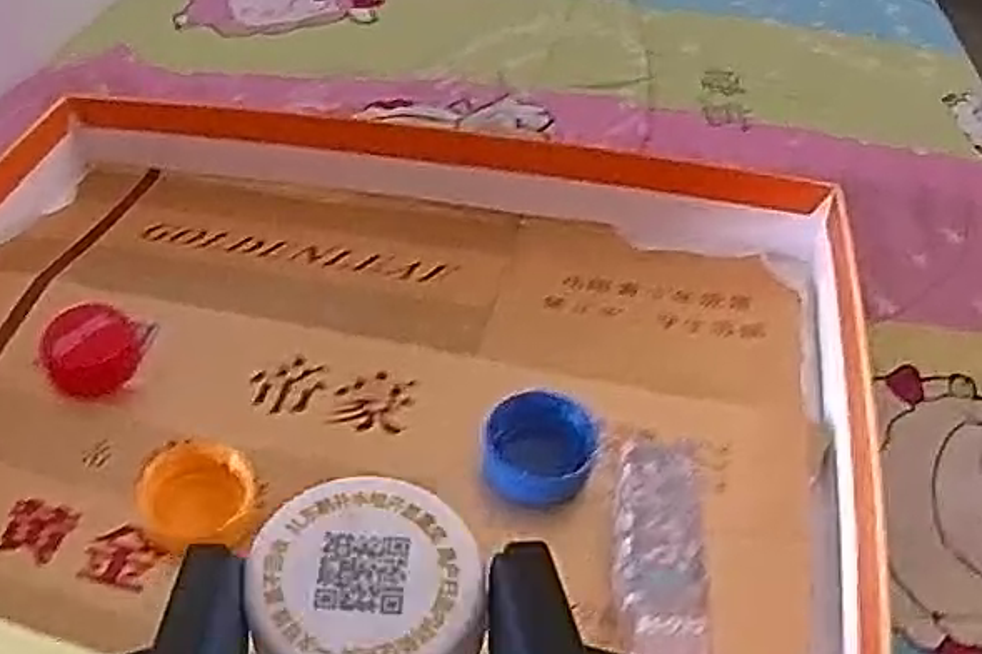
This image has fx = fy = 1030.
Going to the QR code at x=360, y=569 after the blue cap at x=536, y=434, would the gripper head right or left? Return JSON. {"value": "left"}
Which side of the QR code at x=360, y=569, right or left, should a spoon go if it must sit between the QR code at x=360, y=569 and the blue cap at x=536, y=434 in the picture? Return JSON. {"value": "right"}
If the camera were focused on the blue cap at x=536, y=434, would switching to the QR code at x=360, y=569 mean focusing nearer? Return JSON. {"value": "yes"}
When rendering a z-buffer whose values increase with distance from the camera, which has the smaller value, the QR code at x=360, y=569 or the blue cap at x=536, y=434? Return JSON. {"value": "the QR code"}
